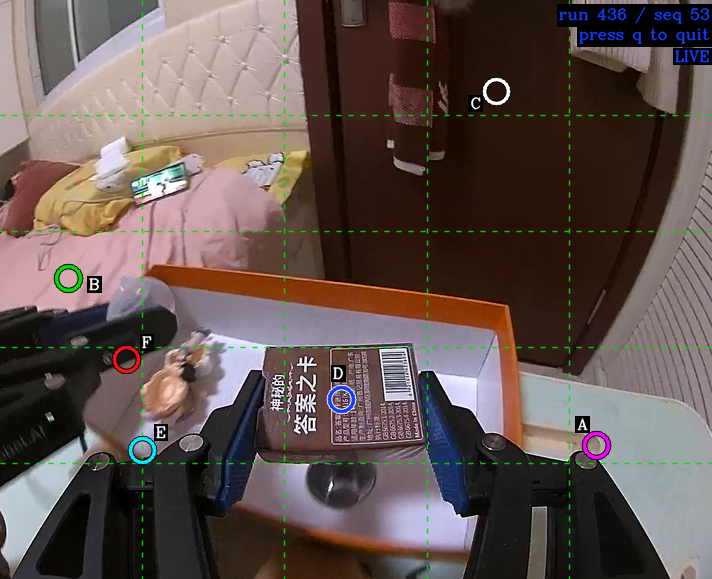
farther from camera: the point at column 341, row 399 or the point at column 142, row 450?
The point at column 142, row 450.

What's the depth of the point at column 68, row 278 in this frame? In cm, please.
47 cm.

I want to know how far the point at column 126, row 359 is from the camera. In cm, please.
10 cm.

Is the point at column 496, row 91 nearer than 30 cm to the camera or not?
No.

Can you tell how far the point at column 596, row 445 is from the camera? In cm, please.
16 cm.

